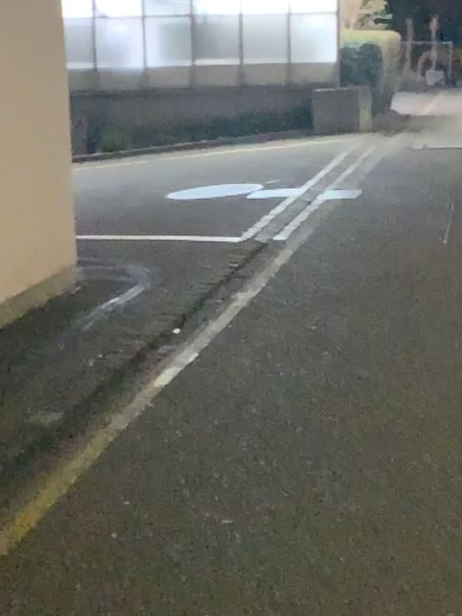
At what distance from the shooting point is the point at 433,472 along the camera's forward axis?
426 centimetres

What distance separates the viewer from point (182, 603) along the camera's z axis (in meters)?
3.39

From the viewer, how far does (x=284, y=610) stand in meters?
3.33

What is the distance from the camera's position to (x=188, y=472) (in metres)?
4.36

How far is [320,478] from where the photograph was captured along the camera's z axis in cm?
426
